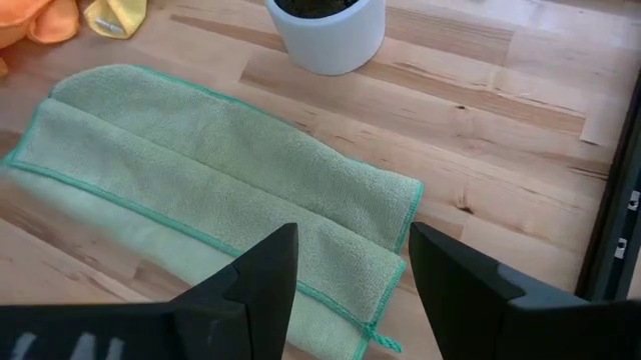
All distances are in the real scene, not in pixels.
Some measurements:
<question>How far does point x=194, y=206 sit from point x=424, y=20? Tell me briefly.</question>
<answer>28.2 cm or so.</answer>
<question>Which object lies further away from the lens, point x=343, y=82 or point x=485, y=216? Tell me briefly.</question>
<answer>Farther: point x=343, y=82</answer>
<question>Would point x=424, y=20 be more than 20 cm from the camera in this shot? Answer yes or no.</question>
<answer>Yes</answer>
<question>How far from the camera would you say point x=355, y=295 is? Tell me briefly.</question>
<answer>I'd estimate 26.5 cm.</answer>
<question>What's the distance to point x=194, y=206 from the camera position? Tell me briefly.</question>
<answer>Somewhere near 30.7 cm.</answer>
